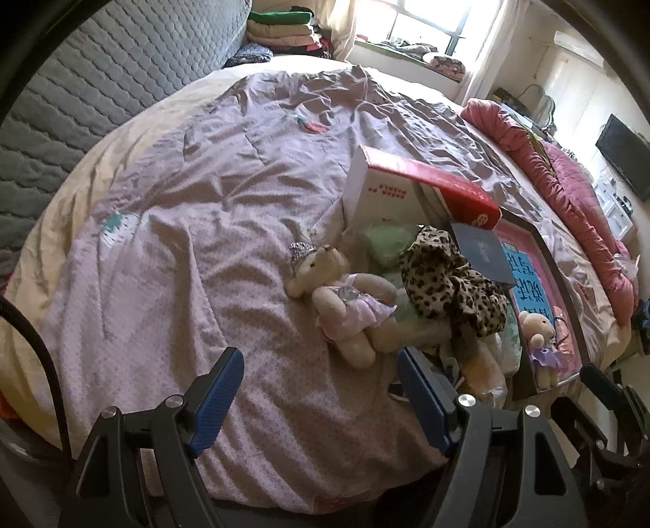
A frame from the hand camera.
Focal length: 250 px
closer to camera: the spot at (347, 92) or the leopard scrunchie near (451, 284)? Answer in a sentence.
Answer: The closer one is the leopard scrunchie near (451, 284).
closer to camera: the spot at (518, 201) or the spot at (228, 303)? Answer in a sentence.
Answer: The closer one is the spot at (228, 303).
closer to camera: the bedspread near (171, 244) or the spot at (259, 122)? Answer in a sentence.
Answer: The closer one is the bedspread near (171, 244).
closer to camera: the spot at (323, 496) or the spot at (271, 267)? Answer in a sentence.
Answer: The closer one is the spot at (323, 496).
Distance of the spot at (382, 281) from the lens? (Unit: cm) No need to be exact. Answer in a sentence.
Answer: I'd estimate 19 cm.
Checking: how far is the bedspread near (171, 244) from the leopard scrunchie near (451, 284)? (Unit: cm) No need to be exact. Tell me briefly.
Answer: Looks like 24 cm.
